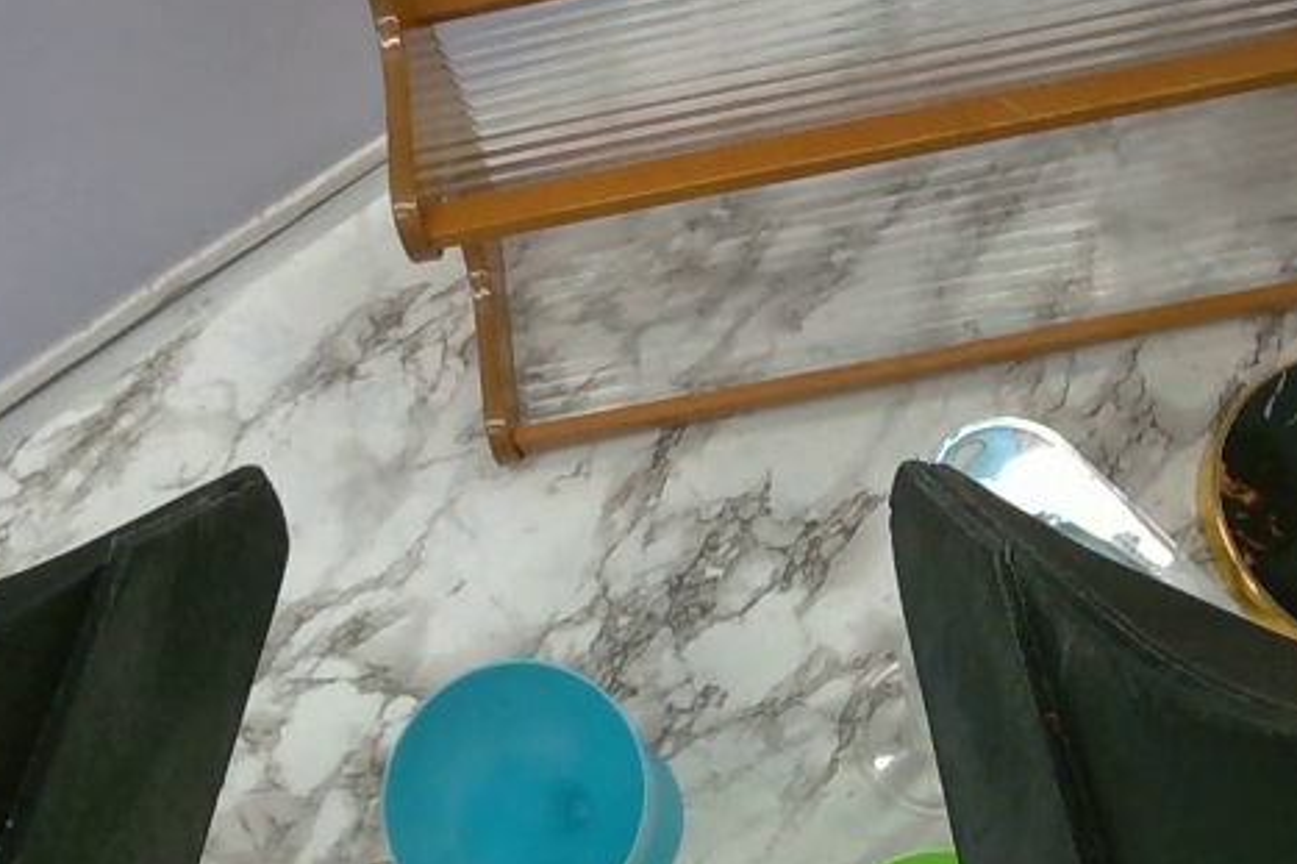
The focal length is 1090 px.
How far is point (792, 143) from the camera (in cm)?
44.4
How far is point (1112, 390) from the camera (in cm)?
54.2
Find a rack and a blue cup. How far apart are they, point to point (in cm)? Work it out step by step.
Rack: at (804, 59), depth ≈ 65.3 cm
Blue cup: at (531, 812), depth ≈ 39.2 cm
Offset in the image plane ≈ 36.9 cm
Depth offset = 65.3 - 39.2 = 26.1 cm
Distance = √(offset in the image plane² + depth offset²) = √(36.9² + 26.1²) = 45.2 cm
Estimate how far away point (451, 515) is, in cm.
56.0
